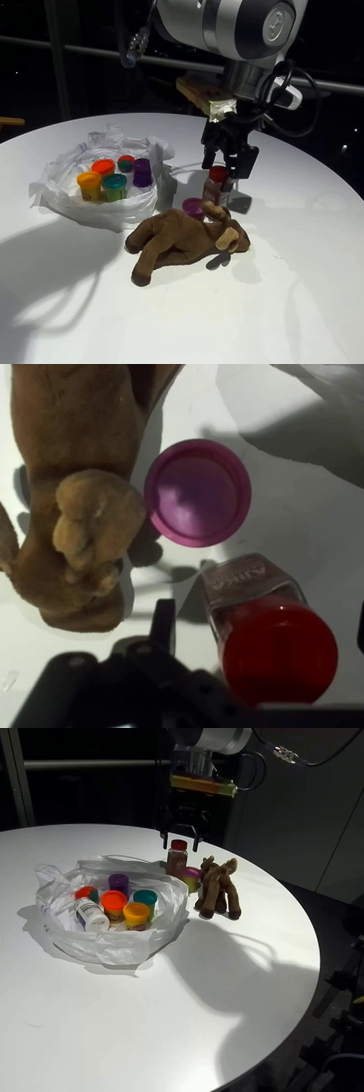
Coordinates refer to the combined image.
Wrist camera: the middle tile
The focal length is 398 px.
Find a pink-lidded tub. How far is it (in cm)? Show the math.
Location: (198, 492)
Edges: (189, 439), (206, 546)
Size in the image = √((206 − 189)² + (546 − 439)²) = 108 px
True size ≈ 5.0 cm
Depth = focal length × true size / size in the image = 398 × 5.0 / 108 = 18.4 cm
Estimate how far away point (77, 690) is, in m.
0.099
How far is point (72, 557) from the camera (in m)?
0.157
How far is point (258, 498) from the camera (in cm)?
24.3
